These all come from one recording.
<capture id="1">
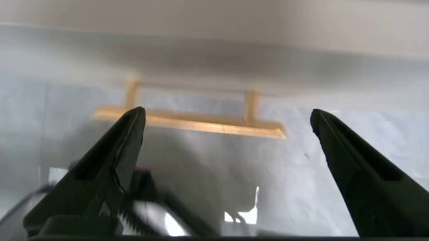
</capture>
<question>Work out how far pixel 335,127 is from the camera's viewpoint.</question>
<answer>roughly 0.105 m</answer>
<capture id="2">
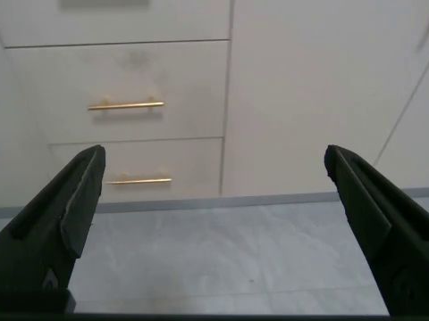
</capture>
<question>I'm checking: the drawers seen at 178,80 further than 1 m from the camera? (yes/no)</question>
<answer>no</answer>
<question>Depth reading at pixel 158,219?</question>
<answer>roughly 0.824 m</answer>
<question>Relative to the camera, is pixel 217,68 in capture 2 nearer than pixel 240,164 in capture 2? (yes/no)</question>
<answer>yes</answer>
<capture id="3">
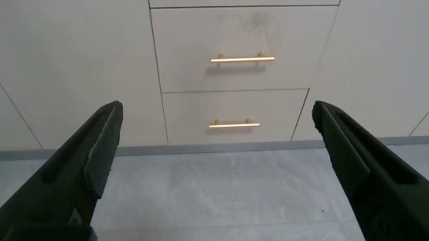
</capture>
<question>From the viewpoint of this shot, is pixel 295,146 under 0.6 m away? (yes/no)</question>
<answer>no</answer>
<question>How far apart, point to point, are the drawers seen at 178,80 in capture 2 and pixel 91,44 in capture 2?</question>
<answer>roughly 0.175 m</answer>
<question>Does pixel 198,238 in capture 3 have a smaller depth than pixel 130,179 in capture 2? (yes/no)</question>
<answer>yes</answer>
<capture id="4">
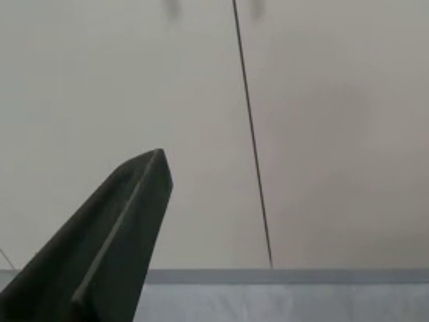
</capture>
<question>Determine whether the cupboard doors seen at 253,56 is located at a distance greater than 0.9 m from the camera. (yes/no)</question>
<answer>no</answer>
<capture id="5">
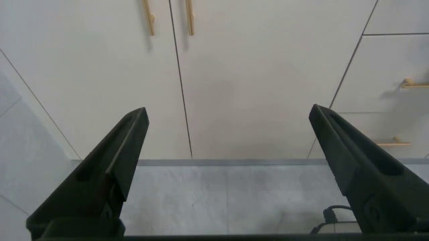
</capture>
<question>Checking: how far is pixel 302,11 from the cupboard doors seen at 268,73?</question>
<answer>roughly 0.146 m</answer>
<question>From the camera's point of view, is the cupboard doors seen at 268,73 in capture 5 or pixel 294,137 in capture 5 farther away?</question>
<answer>pixel 294,137 in capture 5</answer>
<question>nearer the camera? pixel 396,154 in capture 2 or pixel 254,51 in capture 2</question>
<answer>pixel 254,51 in capture 2</answer>
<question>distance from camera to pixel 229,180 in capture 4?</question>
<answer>roughly 0.629 m</answer>
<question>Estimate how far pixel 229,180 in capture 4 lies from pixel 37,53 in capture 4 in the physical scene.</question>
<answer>roughly 0.243 m</answer>
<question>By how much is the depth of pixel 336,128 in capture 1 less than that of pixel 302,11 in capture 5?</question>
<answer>0.324 m</answer>
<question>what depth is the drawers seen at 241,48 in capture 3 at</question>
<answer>roughly 0.633 m</answer>
